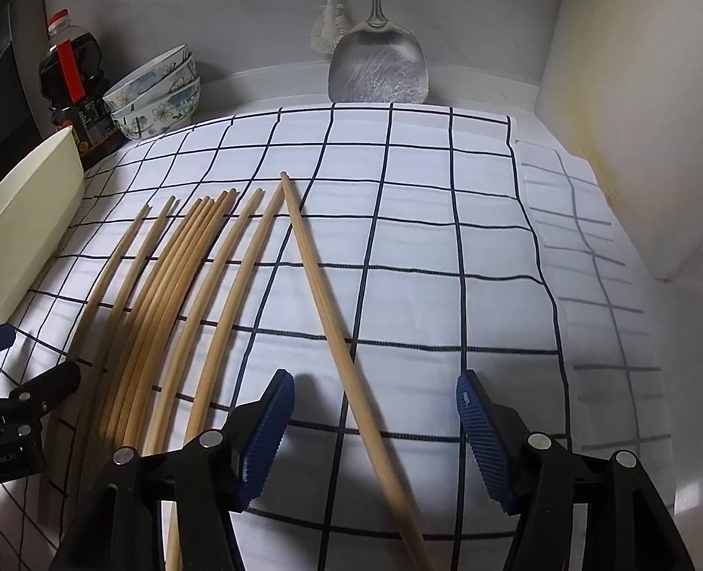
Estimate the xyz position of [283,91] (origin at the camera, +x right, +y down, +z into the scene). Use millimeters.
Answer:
(-89, -242, 336)

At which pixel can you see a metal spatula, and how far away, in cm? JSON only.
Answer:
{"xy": [377, 61], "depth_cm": 23.1}

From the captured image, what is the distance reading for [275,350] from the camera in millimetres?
135

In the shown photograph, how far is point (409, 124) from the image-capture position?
22.3cm

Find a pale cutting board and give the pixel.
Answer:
[661, 107]

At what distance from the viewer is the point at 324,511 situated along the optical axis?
9.3 cm

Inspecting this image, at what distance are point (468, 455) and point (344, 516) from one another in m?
0.051

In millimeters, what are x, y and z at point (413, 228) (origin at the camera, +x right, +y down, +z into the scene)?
(34, -32, 173)

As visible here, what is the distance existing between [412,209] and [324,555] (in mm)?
180

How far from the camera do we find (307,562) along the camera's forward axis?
0.263 ft

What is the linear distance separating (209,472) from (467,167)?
225 mm

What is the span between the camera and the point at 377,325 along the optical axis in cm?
13.8

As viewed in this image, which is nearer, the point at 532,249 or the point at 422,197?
the point at 532,249

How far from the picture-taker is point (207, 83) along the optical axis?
32.8cm

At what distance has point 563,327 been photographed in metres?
0.124

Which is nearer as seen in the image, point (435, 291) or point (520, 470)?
point (520, 470)

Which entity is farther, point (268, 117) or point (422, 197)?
point (268, 117)

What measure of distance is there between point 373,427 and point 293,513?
0.151ft

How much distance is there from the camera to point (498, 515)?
0.084m
